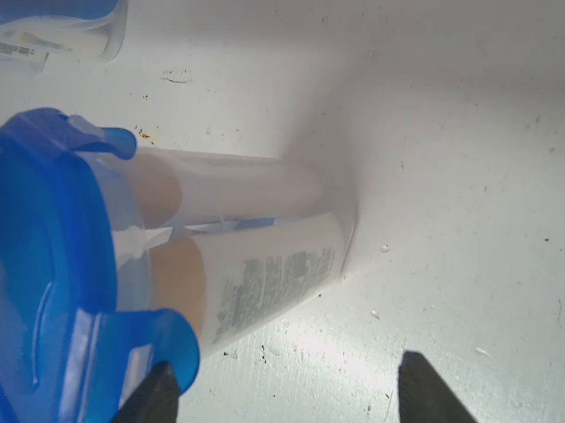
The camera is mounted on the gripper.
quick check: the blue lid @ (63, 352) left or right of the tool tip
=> left
